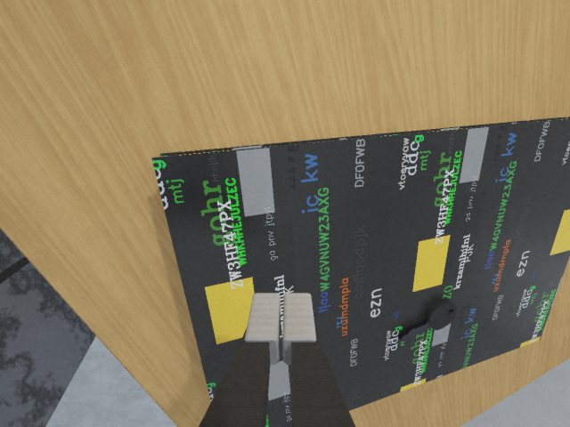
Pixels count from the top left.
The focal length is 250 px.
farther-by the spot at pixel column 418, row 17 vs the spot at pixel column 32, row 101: 2.6cm
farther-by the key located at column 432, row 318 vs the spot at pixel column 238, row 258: 4.2cm
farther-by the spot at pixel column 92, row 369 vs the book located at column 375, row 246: 78.3cm
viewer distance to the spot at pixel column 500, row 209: 14.0cm
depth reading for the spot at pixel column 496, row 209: 13.9cm
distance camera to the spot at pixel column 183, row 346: 13.1cm
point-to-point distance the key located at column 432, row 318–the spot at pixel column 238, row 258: 12.2cm
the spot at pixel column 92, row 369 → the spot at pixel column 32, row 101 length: 118.6cm
